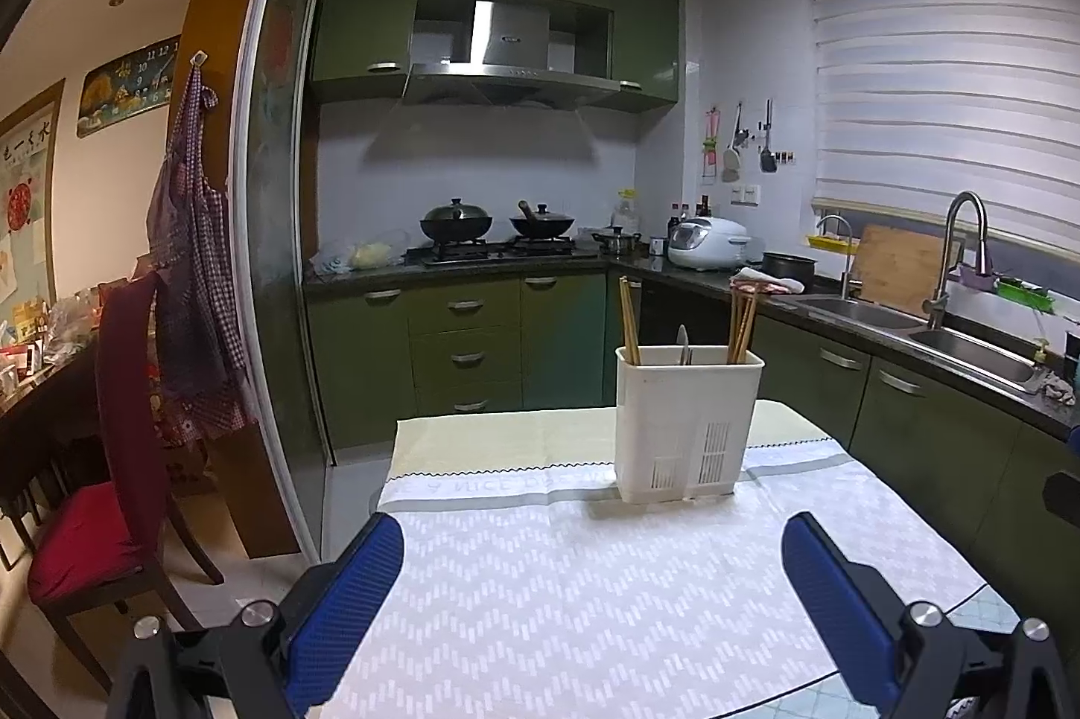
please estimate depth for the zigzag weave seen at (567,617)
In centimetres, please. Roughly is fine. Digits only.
34

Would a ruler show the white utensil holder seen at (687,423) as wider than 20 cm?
No

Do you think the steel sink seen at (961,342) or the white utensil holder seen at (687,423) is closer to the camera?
white utensil holder

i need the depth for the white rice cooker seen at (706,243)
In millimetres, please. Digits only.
1650

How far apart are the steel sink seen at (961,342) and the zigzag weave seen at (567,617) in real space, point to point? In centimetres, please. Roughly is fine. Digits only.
128

